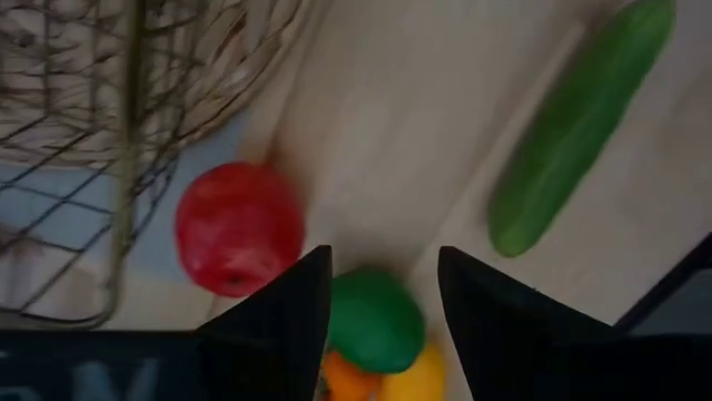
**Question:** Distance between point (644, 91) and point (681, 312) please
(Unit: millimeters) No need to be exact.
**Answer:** 221 millimetres.

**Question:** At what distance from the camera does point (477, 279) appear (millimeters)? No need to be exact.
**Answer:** 82 millimetres.

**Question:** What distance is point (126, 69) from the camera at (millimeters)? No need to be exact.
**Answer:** 212 millimetres.

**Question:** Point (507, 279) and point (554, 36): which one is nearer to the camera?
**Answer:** Point (507, 279).

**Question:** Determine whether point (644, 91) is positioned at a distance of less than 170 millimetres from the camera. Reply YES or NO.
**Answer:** NO.

